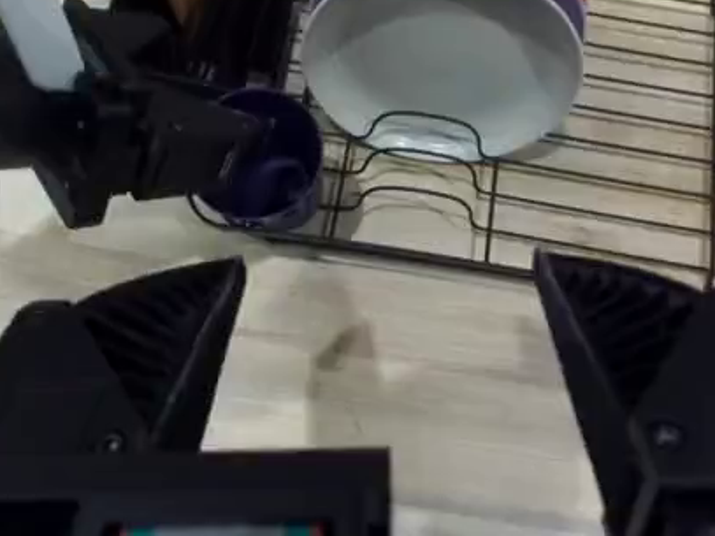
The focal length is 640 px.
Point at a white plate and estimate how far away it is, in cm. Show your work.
Location: (452, 51)
Edge pixels: (306, 35), (580, 77)
Apparent size = √((580 − 306)² + (77 − 35)²) = 277 px
Actual size ≈ 17.0 cm
Distance from the camera = focal length × actual size ÷ apparent size = 640 × 17.0 ÷ 277 = 39.3 cm
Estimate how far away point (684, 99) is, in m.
0.50
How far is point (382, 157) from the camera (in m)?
0.48
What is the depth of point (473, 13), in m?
0.38
